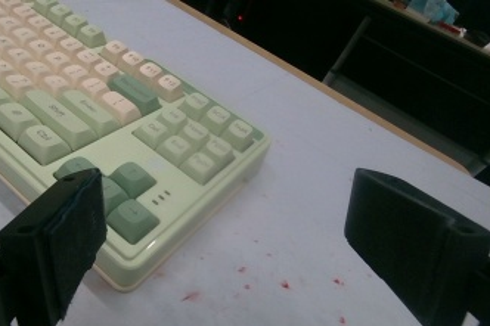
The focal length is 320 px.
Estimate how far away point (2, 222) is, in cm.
16.0
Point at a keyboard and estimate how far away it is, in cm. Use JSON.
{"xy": [56, 101], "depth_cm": 19.5}
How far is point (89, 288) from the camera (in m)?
0.15
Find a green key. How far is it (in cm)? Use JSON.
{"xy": [132, 220], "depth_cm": 15.1}
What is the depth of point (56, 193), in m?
0.08
